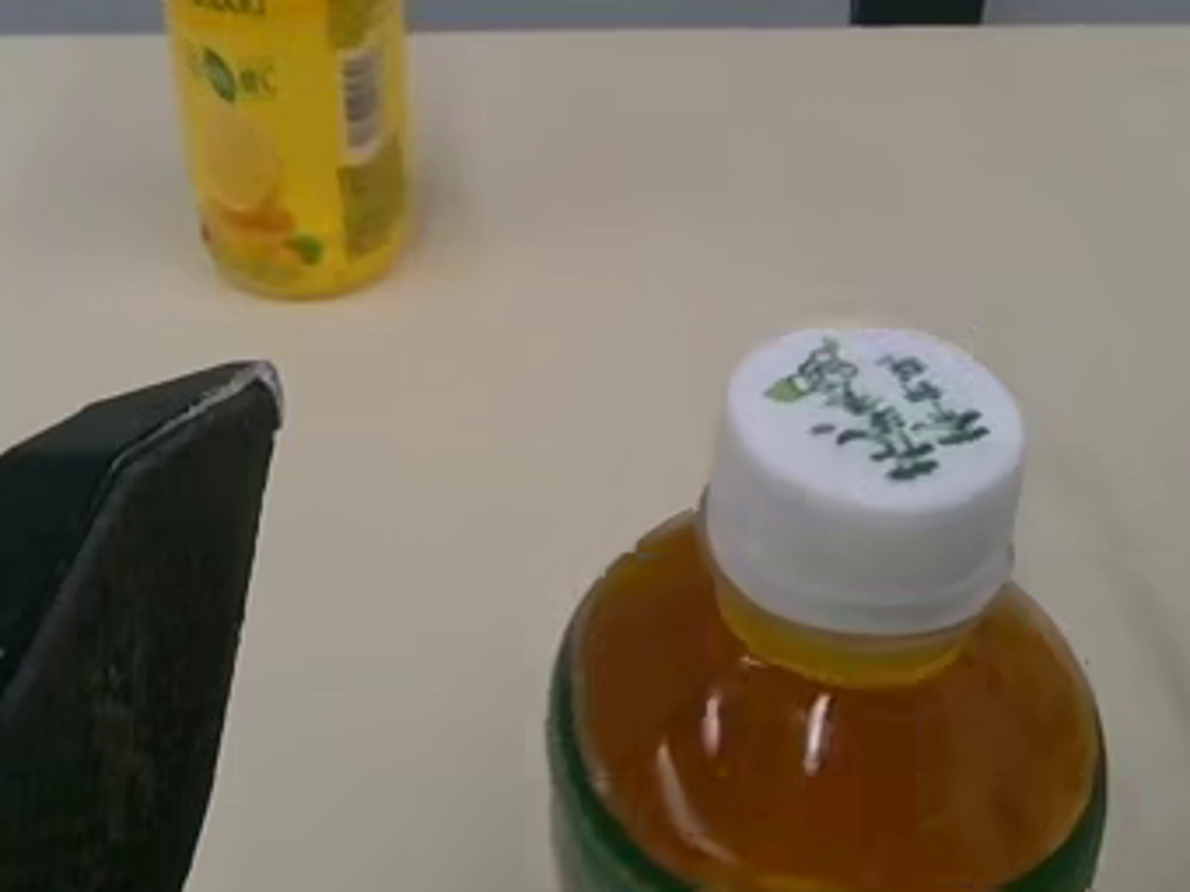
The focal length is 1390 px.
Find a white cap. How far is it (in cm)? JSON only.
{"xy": [873, 446], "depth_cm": 12.6}
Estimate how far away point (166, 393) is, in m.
0.09
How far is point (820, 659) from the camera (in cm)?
13.3
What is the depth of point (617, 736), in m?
0.14
